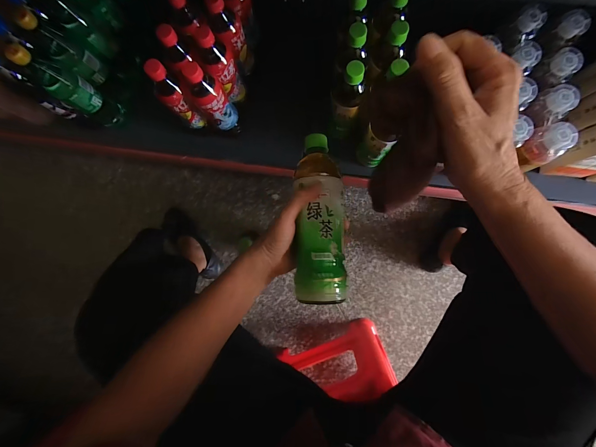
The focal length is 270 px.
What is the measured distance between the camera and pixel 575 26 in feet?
1.558

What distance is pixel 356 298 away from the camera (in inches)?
30.49

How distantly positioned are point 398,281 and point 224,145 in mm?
655

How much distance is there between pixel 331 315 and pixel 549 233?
0.627 metres

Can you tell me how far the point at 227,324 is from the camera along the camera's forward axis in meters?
0.307

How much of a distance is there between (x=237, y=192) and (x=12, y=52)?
1.748 feet

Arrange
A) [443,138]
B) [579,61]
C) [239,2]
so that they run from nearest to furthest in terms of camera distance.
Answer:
[443,138]
[579,61]
[239,2]

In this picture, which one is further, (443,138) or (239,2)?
(239,2)

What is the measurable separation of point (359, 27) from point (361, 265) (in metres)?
0.565

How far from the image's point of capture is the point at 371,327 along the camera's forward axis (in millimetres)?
731

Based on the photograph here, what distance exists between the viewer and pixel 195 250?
723mm

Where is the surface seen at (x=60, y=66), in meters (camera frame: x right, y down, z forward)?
(-0.516, -0.341, 0.579)

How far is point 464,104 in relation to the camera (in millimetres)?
184

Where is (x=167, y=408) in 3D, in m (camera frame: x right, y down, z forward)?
(-0.127, 0.179, 0.259)

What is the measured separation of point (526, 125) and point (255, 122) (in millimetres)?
591

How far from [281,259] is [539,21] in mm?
626

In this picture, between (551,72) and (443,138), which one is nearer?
(443,138)

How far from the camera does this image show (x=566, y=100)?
45.3 cm

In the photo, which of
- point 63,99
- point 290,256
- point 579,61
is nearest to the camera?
point 290,256

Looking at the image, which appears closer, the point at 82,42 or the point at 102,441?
the point at 102,441

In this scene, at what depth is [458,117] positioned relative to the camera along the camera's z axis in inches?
7.40

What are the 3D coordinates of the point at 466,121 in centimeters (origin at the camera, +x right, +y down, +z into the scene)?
(11.8, -7.2, 18.7)

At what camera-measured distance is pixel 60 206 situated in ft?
3.153
